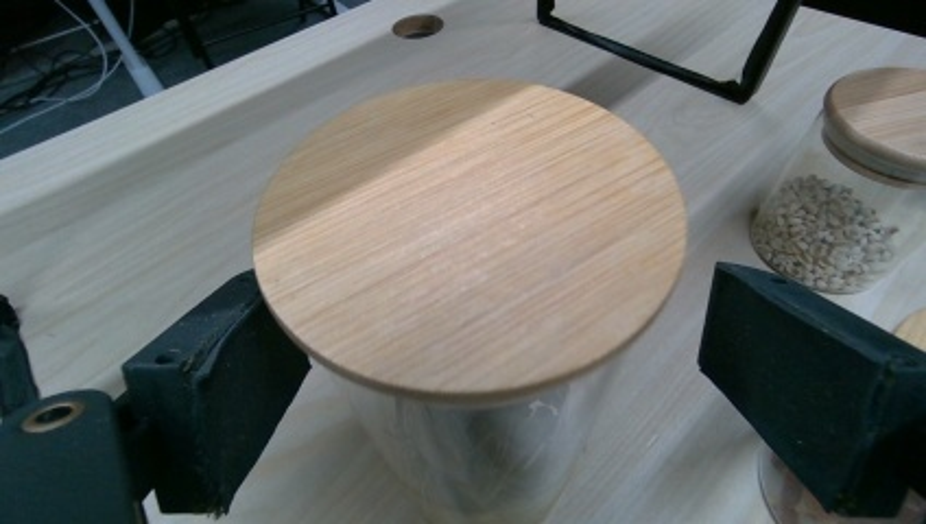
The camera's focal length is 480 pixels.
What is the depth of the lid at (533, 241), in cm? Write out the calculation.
Actual size ≈ 6.2 cm
Edges: (254, 241), (684, 241)
Size in pixels = 684 − 254 = 430 px
Distance from the camera = focal length × actual size / size in pixels = 480 × 6.2 / 430 = 6.9 cm
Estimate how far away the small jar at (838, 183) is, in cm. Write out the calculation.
Actual size ≈ 10.0 cm
Edges: (838, 81), (838, 291)
Size in pixels = 291 − 81 = 210 px
Distance from the camera = focal length × actual size / size in pixels = 480 × 10.0 / 210 = 22.9 cm
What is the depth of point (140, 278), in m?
0.277
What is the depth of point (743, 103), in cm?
34.0
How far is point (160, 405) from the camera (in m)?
0.061
